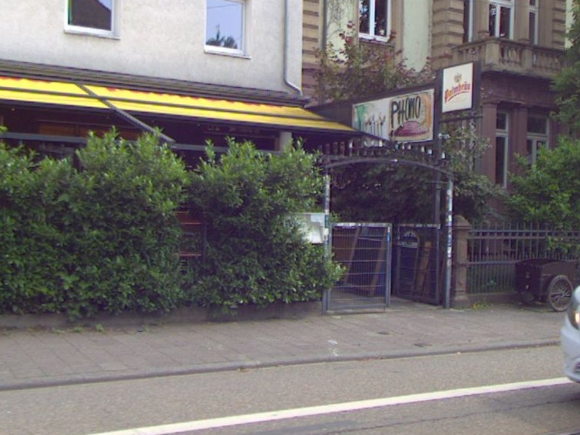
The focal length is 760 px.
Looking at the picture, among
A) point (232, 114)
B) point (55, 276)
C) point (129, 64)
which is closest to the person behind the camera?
point (55, 276)

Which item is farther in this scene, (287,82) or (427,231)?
(287,82)

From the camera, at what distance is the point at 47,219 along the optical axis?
396 inches

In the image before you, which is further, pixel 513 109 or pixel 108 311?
pixel 513 109

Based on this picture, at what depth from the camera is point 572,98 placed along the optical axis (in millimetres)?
17658

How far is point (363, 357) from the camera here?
8968mm

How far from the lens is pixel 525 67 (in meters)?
20.5

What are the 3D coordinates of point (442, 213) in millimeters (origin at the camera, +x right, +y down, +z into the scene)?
(2714, -65, 13640)

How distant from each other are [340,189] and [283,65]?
12.6 ft

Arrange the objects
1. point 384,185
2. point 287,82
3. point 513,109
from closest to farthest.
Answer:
point 384,185, point 287,82, point 513,109

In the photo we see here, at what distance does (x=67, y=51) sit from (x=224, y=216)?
683 centimetres

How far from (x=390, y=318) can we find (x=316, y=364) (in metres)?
3.53

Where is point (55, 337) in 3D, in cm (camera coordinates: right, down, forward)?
(-285, 140, 921)

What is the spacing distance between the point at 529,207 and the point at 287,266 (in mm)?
6005

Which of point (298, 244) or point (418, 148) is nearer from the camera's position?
point (298, 244)

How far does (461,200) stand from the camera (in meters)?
15.3

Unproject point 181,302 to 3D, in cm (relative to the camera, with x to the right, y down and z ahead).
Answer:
(-157, 118, 1098)

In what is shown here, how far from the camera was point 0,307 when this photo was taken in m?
9.80

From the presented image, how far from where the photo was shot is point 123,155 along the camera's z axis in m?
10.6

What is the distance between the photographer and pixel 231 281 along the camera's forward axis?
36.8 ft

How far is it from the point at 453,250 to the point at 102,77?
25.9 ft

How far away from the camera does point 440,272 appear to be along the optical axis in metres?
13.6

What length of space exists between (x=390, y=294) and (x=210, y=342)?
18.9 ft
